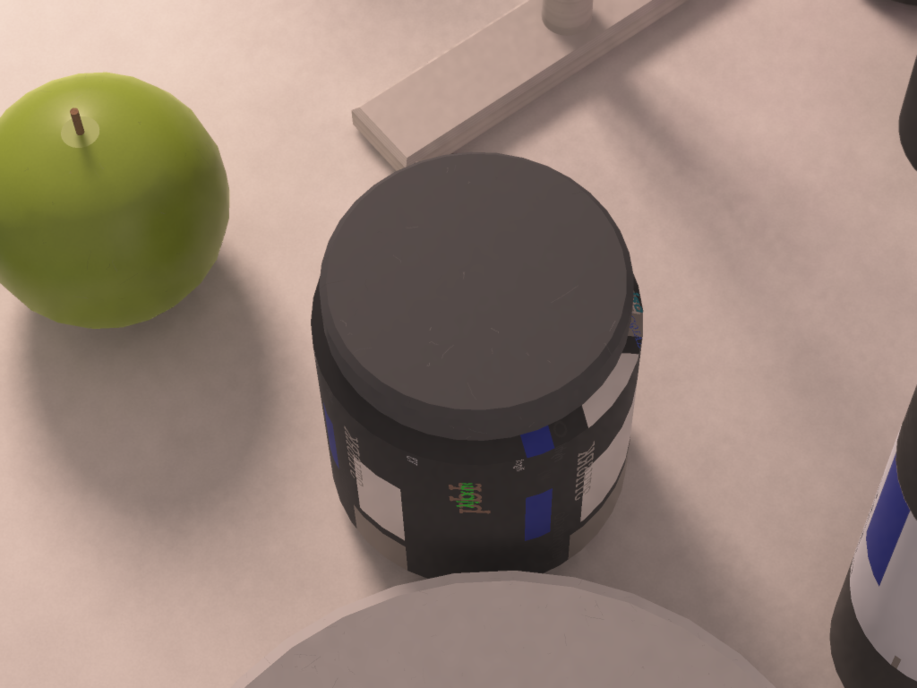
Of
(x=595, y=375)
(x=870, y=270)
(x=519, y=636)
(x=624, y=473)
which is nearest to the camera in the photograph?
(x=595, y=375)

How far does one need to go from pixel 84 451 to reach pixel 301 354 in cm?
7.4

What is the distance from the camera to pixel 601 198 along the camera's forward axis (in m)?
0.680

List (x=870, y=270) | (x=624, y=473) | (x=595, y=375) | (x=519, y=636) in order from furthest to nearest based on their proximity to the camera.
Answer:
(x=870, y=270) → (x=624, y=473) → (x=519, y=636) → (x=595, y=375)

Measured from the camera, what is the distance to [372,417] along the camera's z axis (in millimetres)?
541

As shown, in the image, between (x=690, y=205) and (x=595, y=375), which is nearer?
(x=595, y=375)

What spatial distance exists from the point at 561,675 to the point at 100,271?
7.01 inches

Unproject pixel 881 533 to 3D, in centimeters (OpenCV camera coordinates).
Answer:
(10.7, 4.8, 52.3)

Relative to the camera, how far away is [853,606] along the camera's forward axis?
564 millimetres

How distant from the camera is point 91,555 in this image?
0.619 meters

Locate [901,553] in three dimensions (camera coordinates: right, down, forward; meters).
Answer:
(0.110, 0.052, 0.512)

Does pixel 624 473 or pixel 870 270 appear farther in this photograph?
pixel 870 270

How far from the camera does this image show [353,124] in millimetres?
693

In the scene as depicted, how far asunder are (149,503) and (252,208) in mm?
110

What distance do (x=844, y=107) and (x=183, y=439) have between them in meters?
0.248

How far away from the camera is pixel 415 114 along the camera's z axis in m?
0.683

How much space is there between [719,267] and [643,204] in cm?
3.4

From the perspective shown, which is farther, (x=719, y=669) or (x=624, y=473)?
(x=624, y=473)

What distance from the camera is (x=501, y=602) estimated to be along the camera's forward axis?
0.575 meters

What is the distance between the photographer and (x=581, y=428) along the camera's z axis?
21.29 inches

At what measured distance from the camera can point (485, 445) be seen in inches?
21.07

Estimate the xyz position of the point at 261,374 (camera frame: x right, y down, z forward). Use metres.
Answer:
(-0.062, 0.009, 0.649)

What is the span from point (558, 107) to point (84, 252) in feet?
0.589
